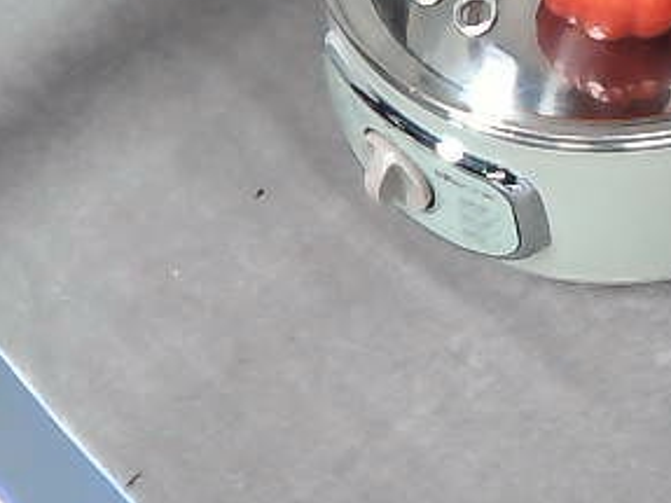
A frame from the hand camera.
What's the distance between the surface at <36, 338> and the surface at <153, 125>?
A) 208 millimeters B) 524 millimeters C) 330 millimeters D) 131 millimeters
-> D
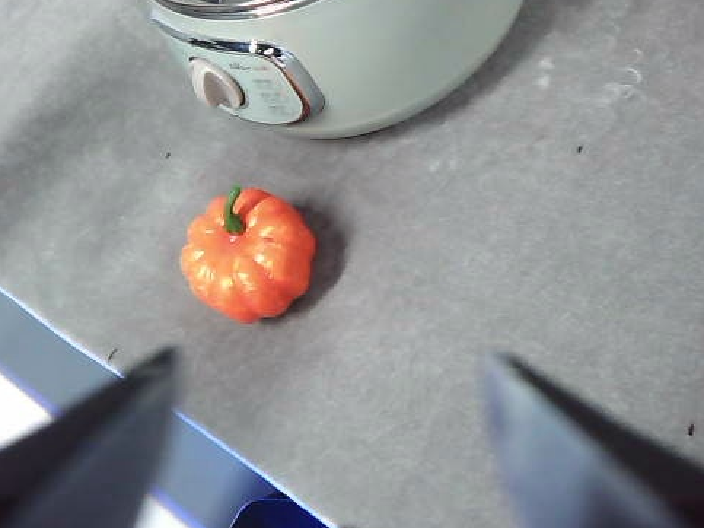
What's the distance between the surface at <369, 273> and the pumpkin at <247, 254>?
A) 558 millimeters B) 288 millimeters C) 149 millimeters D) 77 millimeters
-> D
